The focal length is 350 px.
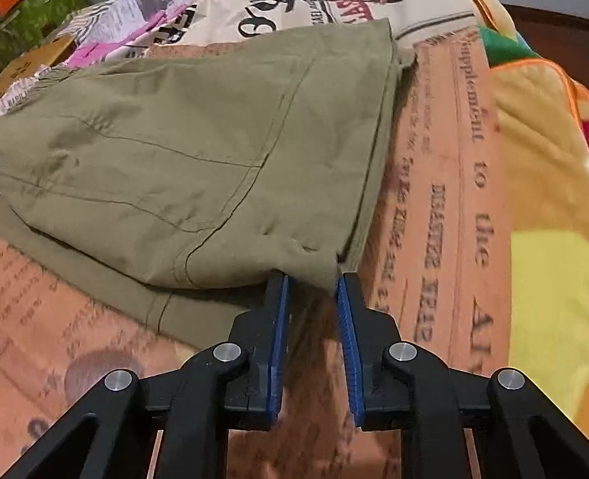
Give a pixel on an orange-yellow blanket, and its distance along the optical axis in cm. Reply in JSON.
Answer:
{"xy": [566, 186], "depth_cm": 20.4}

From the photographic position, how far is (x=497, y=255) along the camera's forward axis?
180 millimetres

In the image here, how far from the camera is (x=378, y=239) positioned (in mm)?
196

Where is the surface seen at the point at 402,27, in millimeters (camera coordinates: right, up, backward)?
(117, 228, -322)

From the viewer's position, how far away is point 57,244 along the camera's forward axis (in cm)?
17.5

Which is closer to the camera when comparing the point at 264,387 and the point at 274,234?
the point at 264,387

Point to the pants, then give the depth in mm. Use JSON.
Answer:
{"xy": [206, 152], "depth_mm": 207}

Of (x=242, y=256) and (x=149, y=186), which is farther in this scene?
(x=149, y=186)

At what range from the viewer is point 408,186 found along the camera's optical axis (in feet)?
0.718

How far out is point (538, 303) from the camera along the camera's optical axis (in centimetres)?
17.1

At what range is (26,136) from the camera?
8.17 inches

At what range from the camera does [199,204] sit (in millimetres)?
172

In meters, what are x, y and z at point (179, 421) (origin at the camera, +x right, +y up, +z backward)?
(-0.023, -0.036, -0.060)

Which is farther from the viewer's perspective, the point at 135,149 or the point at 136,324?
the point at 135,149

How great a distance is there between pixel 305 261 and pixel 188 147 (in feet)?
0.381

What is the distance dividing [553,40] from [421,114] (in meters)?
1.578

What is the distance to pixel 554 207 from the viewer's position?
199 mm

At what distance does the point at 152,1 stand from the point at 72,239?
64.2cm

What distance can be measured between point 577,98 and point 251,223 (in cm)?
31.4
